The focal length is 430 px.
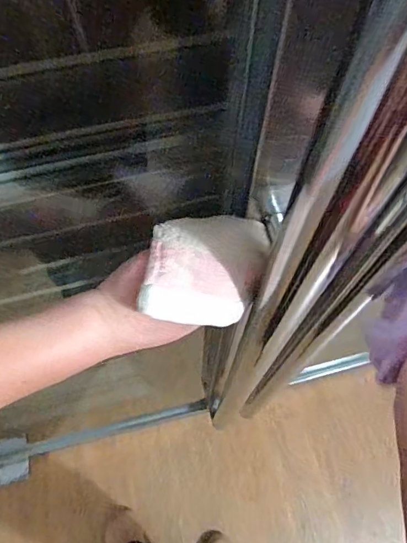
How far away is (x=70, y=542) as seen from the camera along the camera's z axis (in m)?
1.159

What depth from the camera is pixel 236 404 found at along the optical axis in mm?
1295

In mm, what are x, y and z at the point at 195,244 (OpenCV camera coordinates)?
(-6, -21, 324)

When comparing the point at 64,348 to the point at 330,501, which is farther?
the point at 330,501

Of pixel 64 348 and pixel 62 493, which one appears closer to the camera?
pixel 64 348

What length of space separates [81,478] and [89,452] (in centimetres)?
7.1

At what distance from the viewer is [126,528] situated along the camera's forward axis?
1158 millimetres

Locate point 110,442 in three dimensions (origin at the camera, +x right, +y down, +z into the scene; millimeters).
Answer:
(-276, 508, 1268)

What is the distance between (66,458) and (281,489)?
2.086 ft

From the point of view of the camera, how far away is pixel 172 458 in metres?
1.245

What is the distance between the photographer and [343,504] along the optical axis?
1.202 metres

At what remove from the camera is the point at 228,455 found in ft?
4.132

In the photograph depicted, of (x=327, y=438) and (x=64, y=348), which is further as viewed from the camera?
(x=327, y=438)

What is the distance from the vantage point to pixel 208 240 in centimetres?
32.5

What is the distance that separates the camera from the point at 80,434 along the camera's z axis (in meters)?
1.286

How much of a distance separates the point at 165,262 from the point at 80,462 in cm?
113.9

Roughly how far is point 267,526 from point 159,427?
1.336 ft

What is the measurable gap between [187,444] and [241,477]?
7.18 inches

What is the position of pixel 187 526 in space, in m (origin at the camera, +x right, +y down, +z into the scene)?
(-0.044, 0.709, 1.185)

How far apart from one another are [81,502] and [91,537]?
94 millimetres

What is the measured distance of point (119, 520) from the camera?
1165mm
